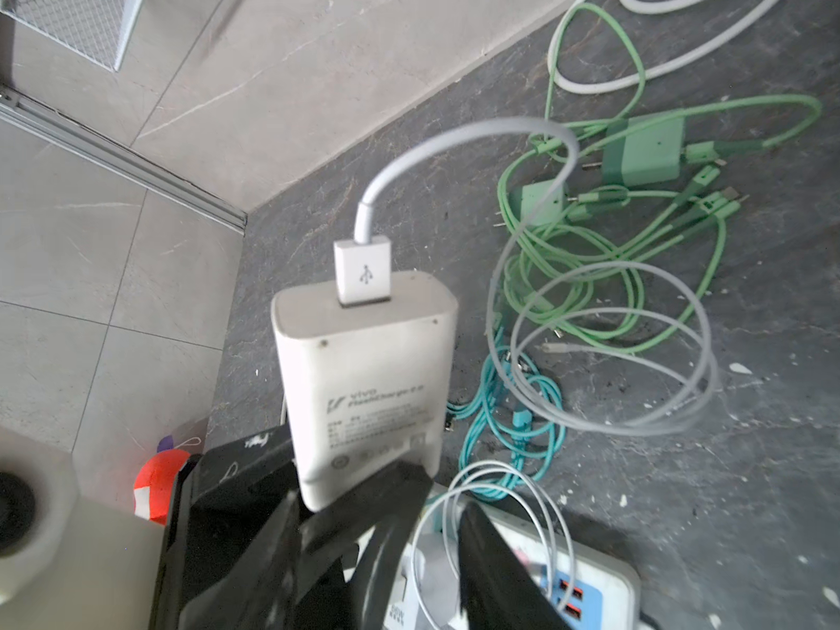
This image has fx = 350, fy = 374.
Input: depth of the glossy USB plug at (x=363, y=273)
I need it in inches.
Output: About 3.4 in from the camera.
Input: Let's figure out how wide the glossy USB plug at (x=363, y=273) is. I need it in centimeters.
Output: 1.4 cm, roughly.
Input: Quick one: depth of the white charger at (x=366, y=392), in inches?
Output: The white charger at (x=366, y=392) sits about 3.4 in away.
